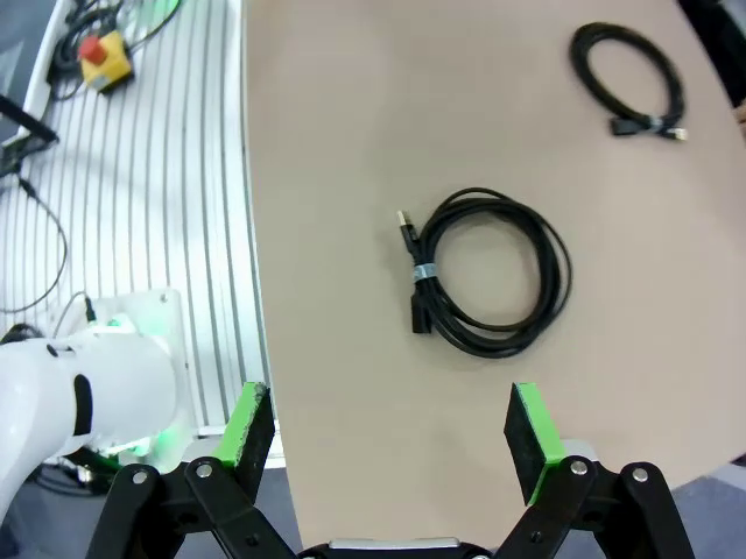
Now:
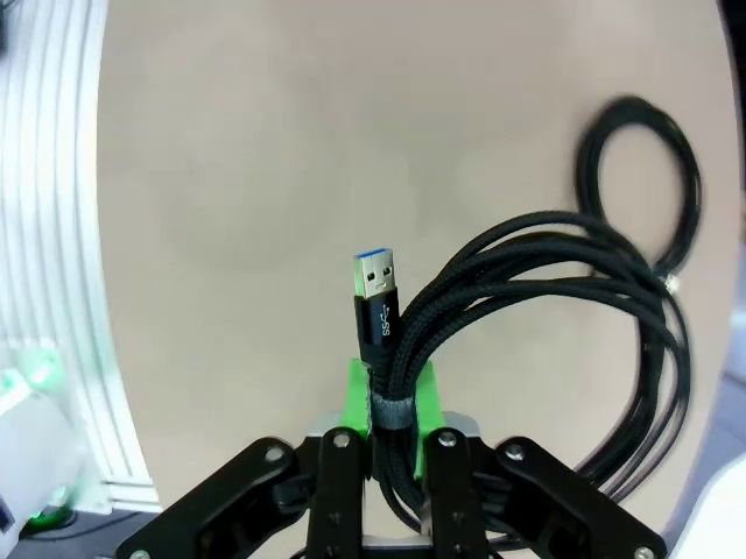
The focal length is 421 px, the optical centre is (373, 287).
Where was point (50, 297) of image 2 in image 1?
[171, 248]
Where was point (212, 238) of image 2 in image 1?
[334, 116]
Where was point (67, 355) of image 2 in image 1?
[180, 298]
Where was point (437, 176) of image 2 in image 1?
[480, 72]
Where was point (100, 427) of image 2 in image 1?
[203, 371]
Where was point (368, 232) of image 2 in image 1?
[442, 105]
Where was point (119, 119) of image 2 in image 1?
[264, 59]
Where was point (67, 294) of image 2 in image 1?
[188, 243]
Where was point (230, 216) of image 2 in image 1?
[346, 102]
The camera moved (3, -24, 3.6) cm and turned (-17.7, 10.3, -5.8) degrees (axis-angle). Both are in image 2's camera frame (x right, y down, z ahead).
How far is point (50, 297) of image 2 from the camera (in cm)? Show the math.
In image 1: (171, 248)
Lens distortion: too large to triangulate
Depth by eye ~ 37.9 cm
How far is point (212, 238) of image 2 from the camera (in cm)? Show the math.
In image 1: (334, 116)
Lens distortion: too large to triangulate
Depth by eye ~ 25.9 cm
